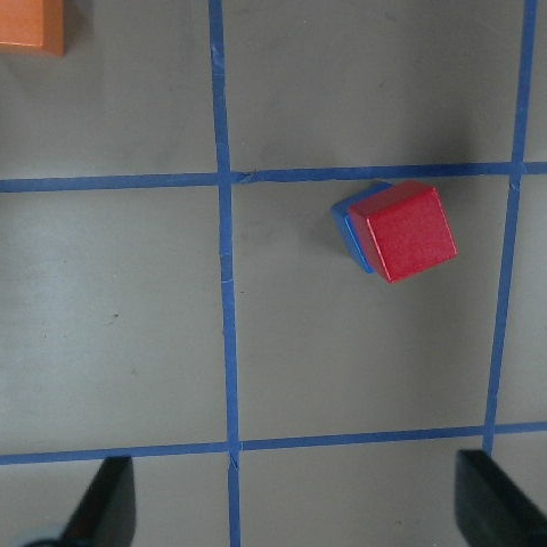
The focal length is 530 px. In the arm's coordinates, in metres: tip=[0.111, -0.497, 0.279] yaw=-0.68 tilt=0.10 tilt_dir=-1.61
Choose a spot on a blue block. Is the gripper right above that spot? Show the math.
Blue block: pixel (339, 211)
Going straight down, the gripper lands at: (245, 277)
Gap right in the image: about 0.071 m
Gap up in the image: about 0.055 m
Image right, in the arm's axes = (cos(yaw), sin(yaw)) = (cos(-0.68), sin(-0.68)) = (0.778, -0.629)
Image up, in the arm's axes = (-sin(yaw), cos(yaw)) = (0.629, 0.778)
Move = gap right * image right + gap up * image up = 0.071 * (0.778, -0.629) + 0.055 * (0.629, 0.778) = (0.090, -0.002) m
New position = tip + move = (0.111, -0.497) + (0.090, -0.002) = (0.201, -0.499) m
Length of the move = sqrt(0.090^2 + (-0.002)^2) = 0.090 m
Lined up (within 0.02 m)? 0.090 >= 0.02, so no
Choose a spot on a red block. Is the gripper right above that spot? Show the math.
Red block: pixel (400, 222)
Going straight down, the gripper lands at: (245, 277)
Gap right in the image: about 0.095 m
Gap up in the image: about 0.053 m
Image right, in the arm's axes = (cos(yaw), sin(yaw)) = (cos(-0.68), sin(-0.68)) = (0.778, -0.629)
Image up, in the arm's axes = (-sin(yaw), cos(yaw)) = (0.629, 0.778)
Move = gap right * image right + gap up * image up = 0.095 * (0.778, -0.629) + 0.053 * (0.629, 0.778) = (0.107, -0.019) m
New position = tip + move = (0.111, -0.497) + (0.107, -0.019) = (0.218, -0.516) m
Length of the move = sqrt(0.107^2 + (-0.019)^2) = 0.109 m
Lined up (within 0.02 m)? 0.109 >= 0.02, so no
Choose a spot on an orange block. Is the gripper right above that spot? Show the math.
Orange block: pixel (2, 25)
Going straight down, the gripper lands at: (245, 277)
Gap right in the image: about -0.154 m
Gap up in the image: about 0.181 m
Image right, in the arm's axes = (cos(yaw), sin(yaw)) = (cos(-0.68), sin(-0.68)) = (0.778, -0.629)
Image up, in the arm's axes = (-sin(yaw), cos(yaw)) = (0.629, 0.778)
Move = gap right * image right + gap up * image up = -0.154 * (0.778, -0.629) + 0.181 * (0.629, 0.778) = (-0.006, 0.238) m
New position = tip + move = (0.111, -0.497) + (-0.006, 0.238) = (0.105, -0.259) m
Length of the move = sqrt((-0.006)^2 + 0.238^2) = 0.238 m
Lined up (within 0.02 m)? 0.238 >= 0.02, so no
